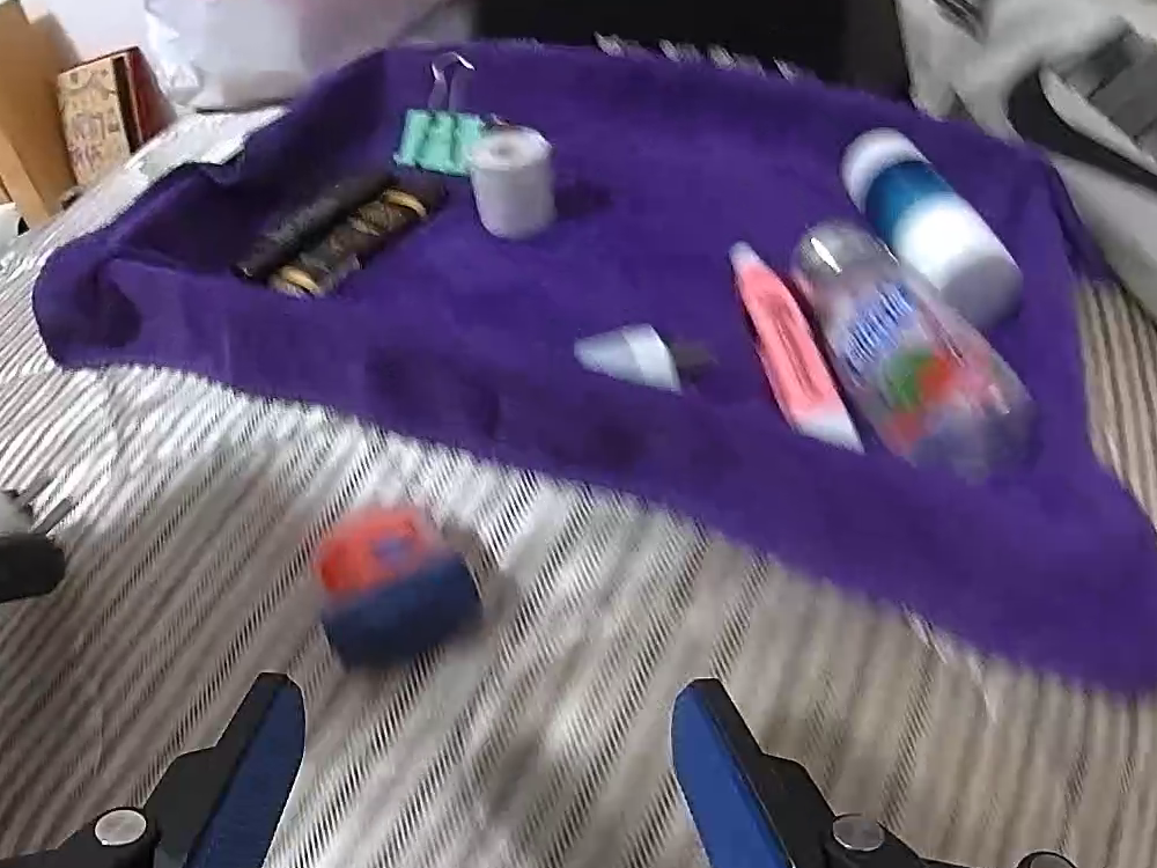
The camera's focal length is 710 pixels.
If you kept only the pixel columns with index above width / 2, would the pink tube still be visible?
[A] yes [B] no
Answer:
A
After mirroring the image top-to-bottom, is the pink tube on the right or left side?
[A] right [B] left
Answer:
A
